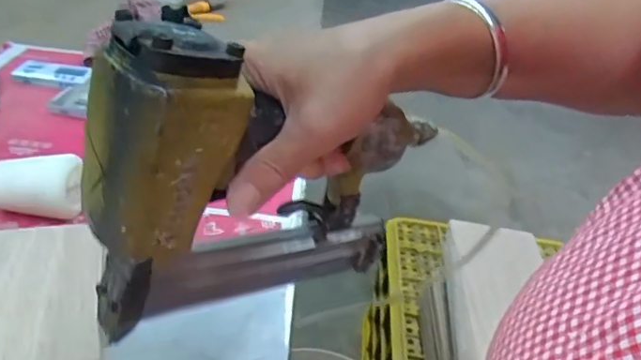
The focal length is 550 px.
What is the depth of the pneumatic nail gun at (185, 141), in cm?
29.7
